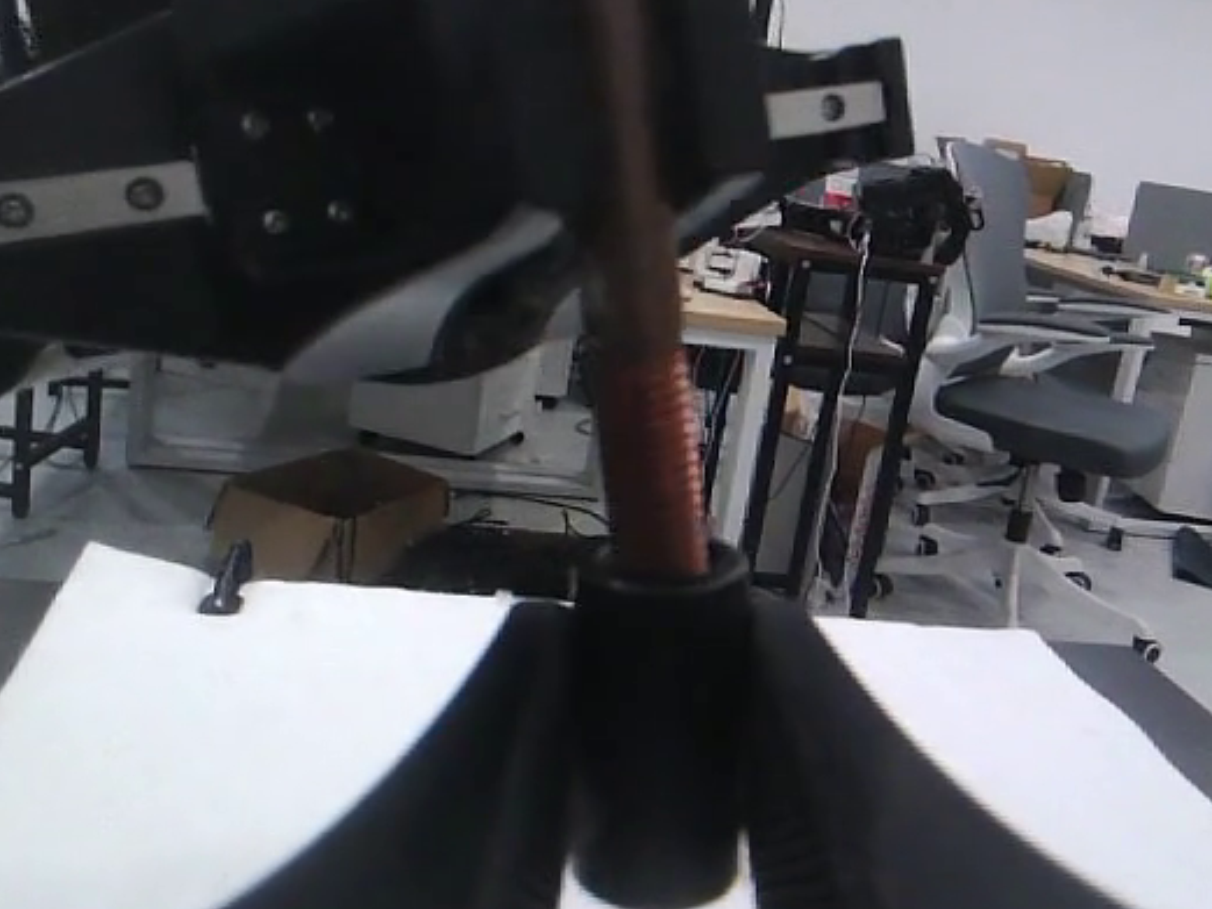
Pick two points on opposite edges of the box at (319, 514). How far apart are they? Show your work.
Real size ≈ 43.2 cm
Edges: (215, 510), (443, 519)
Apparent size = √((443 - 215)² + (519 - 510)²) = 228 px
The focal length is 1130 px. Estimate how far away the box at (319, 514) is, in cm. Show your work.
Depth = focal length × real size / apparent size = 1130 × 43.2 / 228 = 214.1 cm
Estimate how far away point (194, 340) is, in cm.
14.7
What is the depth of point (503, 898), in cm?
6.9
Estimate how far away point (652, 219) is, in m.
0.100
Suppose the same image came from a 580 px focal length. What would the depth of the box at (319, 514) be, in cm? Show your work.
Depth = focal length × real size / apparent size = 580 × 43.2 / 228 = 109.9 cm
